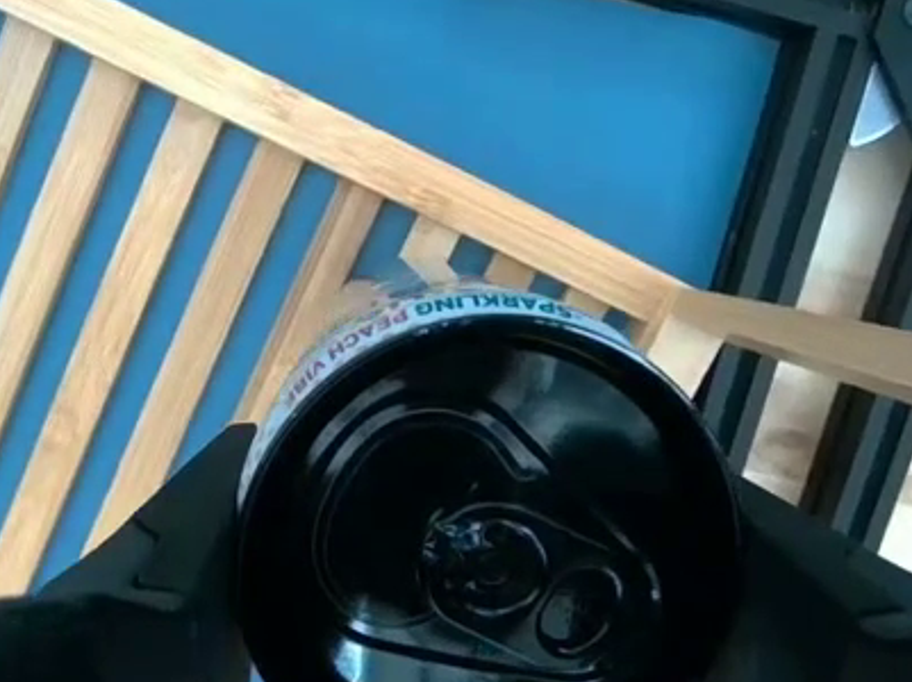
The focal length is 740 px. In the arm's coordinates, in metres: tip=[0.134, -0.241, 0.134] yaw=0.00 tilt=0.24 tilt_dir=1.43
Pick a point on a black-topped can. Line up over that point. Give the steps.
Black-topped can: pixel (490, 542)
Spot straight below the gripper: (484, 485)
Gap right in the picture ~ -0.003 m
Gap up in the picture ~ 0.003 m
Picture right, in the arm's axes = (cos(yaw), sin(yaw)) = (cos(0.00), sin(0.00)) = (1.000, 0.000)
Picture up, in the arm's axes = (-sin(yaw), cos(yaw)) = (0.000, 1.000)
Move = gap right * picture right + gap up * picture up = -0.003 * (1.000, 0.000) + 0.003 * (0.000, 1.000) = (-0.003, 0.003) m
New position = tip + move = (0.134, -0.241) + (-0.003, 0.003) = (0.131, -0.238) m
Length of the move = sqrt((-0.003)**2 + 0.003**2) = 0.004 m
Already lined up (within 0.02 m)? 0.004 < 0.02, so yes
